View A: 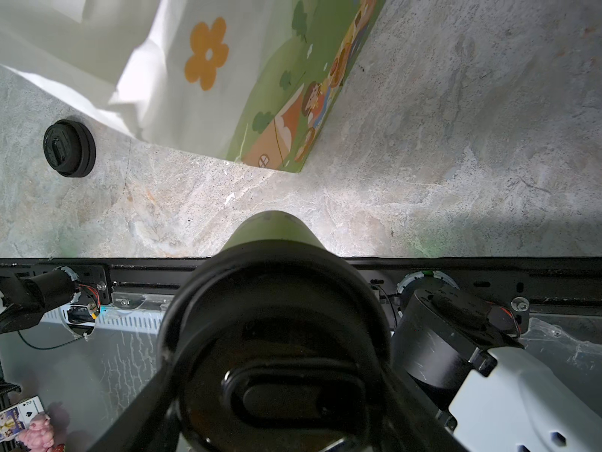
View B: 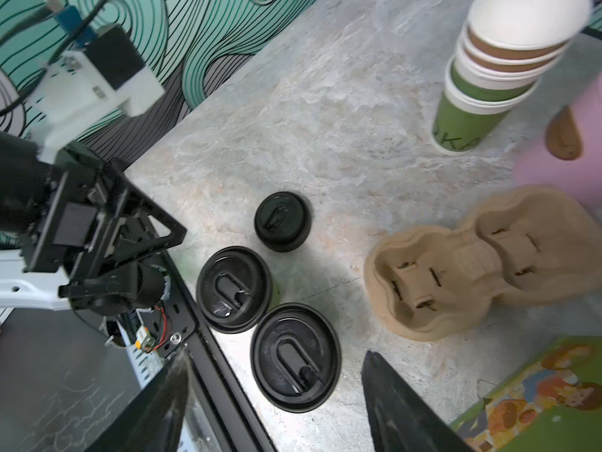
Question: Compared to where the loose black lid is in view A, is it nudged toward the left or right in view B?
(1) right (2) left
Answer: 1

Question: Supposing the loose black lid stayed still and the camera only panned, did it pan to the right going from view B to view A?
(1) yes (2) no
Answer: 1

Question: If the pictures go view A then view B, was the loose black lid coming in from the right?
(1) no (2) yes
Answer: 1

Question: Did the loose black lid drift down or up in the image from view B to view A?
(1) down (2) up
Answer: 2

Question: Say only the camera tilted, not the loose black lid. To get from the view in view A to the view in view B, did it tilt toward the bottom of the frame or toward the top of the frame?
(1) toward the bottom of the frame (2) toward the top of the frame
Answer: 2

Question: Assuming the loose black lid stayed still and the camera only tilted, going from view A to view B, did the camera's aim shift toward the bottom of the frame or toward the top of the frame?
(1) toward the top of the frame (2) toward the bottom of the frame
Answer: 1

